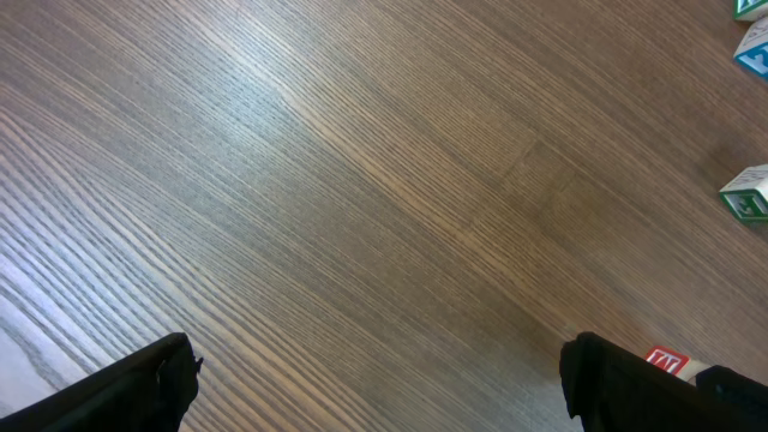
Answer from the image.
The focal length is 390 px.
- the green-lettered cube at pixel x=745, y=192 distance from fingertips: 31cm
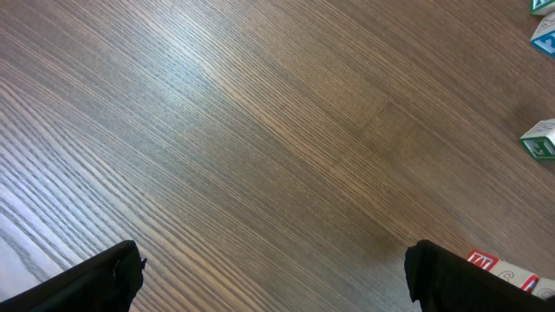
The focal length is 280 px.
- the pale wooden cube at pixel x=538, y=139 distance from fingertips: 31cm
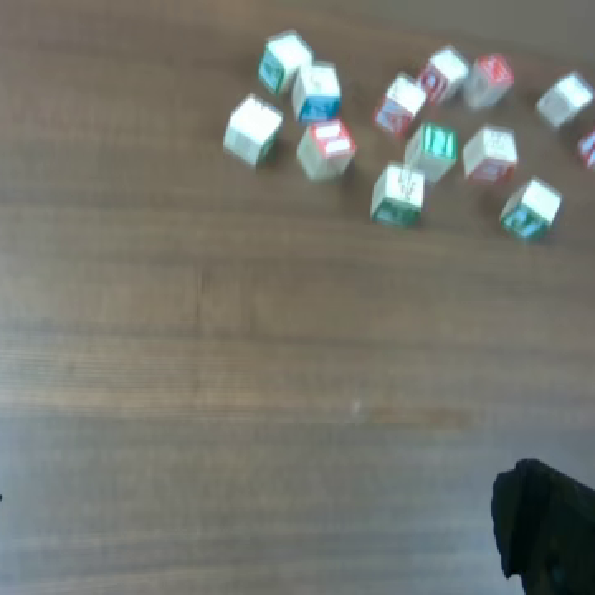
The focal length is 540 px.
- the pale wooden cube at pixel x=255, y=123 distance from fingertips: 34cm
